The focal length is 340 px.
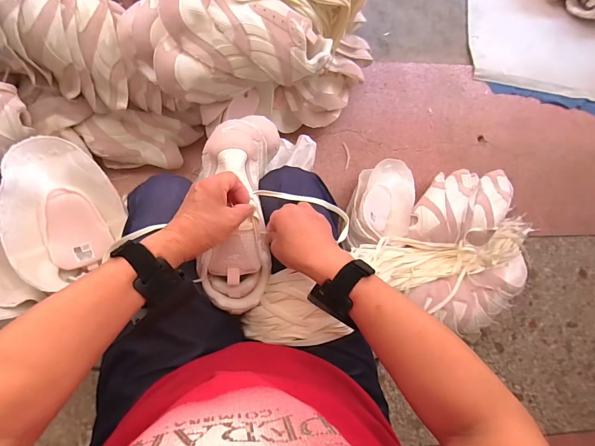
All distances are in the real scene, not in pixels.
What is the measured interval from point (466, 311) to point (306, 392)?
0.582 meters

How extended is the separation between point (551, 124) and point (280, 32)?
906 millimetres

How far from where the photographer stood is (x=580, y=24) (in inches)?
44.04

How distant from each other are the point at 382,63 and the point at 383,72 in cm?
3.2

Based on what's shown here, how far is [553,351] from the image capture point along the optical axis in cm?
97.3

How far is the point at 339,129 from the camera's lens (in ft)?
3.057

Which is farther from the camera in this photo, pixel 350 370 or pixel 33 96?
pixel 33 96

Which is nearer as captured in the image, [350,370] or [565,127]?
[350,370]

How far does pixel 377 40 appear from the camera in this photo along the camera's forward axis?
1007mm

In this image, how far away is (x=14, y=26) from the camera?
531 millimetres

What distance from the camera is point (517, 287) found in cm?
83.2

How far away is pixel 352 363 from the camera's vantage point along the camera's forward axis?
42.8cm

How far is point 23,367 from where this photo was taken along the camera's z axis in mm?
222

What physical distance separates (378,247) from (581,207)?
2.362 ft

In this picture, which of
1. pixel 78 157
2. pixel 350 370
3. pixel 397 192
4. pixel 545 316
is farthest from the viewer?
pixel 545 316

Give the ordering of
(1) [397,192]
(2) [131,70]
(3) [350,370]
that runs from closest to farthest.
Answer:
(3) [350,370] < (2) [131,70] < (1) [397,192]

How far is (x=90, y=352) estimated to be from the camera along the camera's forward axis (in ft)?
0.860

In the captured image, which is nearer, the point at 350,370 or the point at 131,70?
the point at 350,370

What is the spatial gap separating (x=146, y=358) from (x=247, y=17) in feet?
1.684

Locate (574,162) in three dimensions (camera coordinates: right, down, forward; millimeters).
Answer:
(813, -177, 1023)

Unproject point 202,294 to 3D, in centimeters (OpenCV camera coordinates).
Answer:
(-12.8, 9.6, 45.5)

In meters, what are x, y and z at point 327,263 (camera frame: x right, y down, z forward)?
(0.029, 0.041, 0.345)

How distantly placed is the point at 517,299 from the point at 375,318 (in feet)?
2.824
